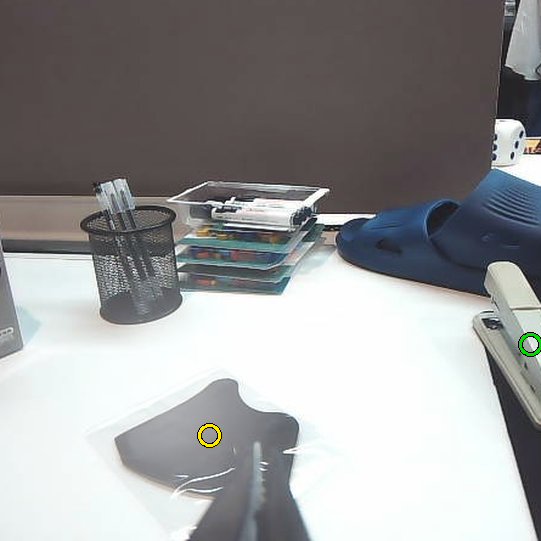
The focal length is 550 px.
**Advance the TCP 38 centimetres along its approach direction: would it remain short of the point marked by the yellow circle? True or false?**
false

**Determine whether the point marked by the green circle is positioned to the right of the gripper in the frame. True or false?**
true

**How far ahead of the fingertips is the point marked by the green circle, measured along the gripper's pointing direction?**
24.7 centimetres

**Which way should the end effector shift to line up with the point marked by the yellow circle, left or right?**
left

